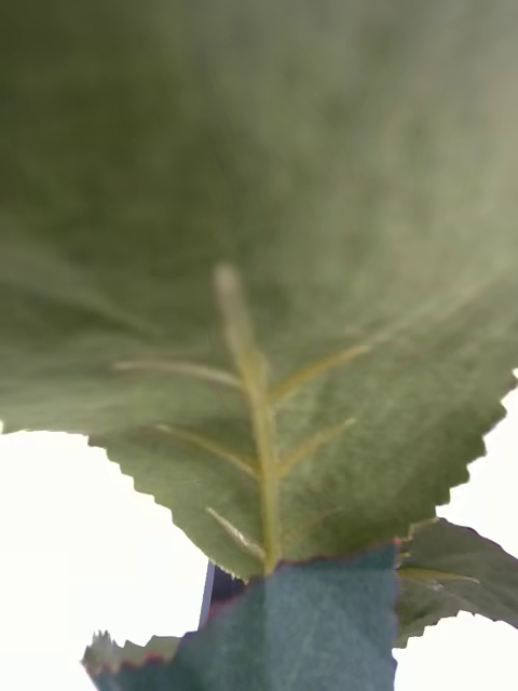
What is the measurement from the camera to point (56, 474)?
0.758ft

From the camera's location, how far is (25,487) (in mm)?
226
